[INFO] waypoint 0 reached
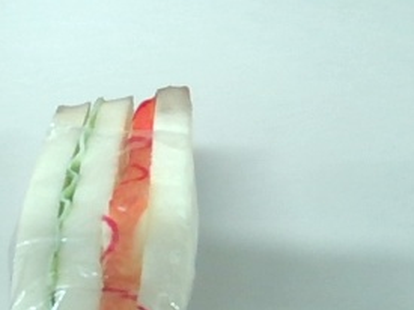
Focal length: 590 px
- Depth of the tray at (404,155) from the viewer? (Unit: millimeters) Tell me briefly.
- About 300 millimeters.
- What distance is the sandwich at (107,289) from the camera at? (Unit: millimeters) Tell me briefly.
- About 132 millimeters from the camera.
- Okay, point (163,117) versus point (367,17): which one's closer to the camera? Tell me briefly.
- Point (163,117) is in front.
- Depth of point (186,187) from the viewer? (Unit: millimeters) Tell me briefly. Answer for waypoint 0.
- Somewhere near 151 millimeters.
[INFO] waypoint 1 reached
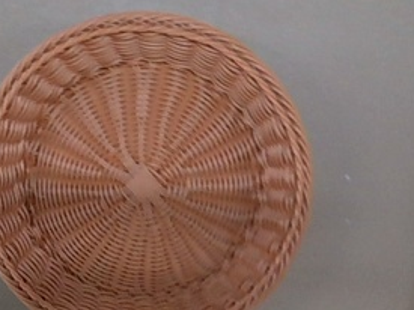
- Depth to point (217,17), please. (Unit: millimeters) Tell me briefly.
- Point (217,17) sits about 544 millimeters away.
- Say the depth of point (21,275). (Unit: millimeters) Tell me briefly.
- Depth: 502 millimeters.
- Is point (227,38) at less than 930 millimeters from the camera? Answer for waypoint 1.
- Yes
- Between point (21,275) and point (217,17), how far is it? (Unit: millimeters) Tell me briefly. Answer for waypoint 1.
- Approximately 291 millimeters.
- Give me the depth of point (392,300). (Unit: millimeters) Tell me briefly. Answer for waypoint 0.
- 302 millimeters or so.
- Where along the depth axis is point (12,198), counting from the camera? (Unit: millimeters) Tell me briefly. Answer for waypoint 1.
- 514 millimeters, roughly.
